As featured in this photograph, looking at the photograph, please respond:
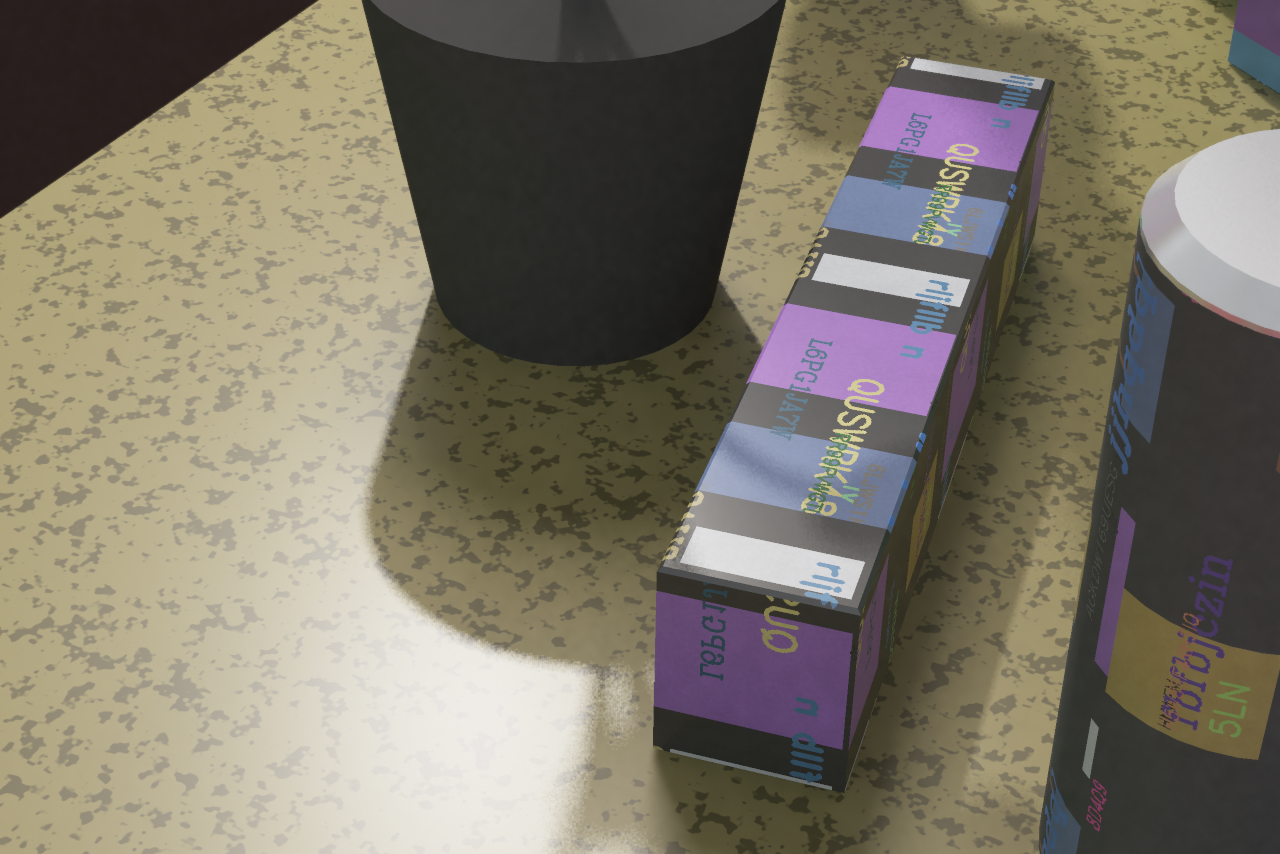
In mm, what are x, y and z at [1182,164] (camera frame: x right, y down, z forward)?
(77, -37, 340)

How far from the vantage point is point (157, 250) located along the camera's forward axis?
0.560 metres

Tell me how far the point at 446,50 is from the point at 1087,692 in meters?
0.186

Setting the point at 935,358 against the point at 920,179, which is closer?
the point at 935,358

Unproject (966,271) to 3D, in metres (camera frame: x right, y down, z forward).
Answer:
(0.065, -0.031, 0.479)

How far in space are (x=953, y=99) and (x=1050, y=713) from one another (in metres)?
0.156

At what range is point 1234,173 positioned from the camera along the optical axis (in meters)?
0.336

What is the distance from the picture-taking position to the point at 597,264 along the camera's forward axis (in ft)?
1.654

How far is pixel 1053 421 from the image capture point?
1.680ft

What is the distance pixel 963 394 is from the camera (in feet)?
1.589

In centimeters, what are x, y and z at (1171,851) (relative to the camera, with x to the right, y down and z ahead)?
(8.3, 6.6, 37.2)

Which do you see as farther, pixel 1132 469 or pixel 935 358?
pixel 935 358

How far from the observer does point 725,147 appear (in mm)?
500

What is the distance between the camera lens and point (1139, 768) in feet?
1.206

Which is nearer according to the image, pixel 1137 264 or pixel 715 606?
pixel 1137 264

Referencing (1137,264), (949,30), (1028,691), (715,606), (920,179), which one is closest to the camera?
(1137,264)

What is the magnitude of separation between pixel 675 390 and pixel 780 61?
150mm

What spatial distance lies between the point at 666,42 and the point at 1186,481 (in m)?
0.175

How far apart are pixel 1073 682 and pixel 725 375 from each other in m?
0.161

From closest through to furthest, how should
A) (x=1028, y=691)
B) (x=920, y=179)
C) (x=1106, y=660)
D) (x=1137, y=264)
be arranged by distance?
(x=1137, y=264) → (x=1106, y=660) → (x=1028, y=691) → (x=920, y=179)

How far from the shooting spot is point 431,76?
0.479m

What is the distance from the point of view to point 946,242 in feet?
1.598

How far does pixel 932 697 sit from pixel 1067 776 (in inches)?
2.35
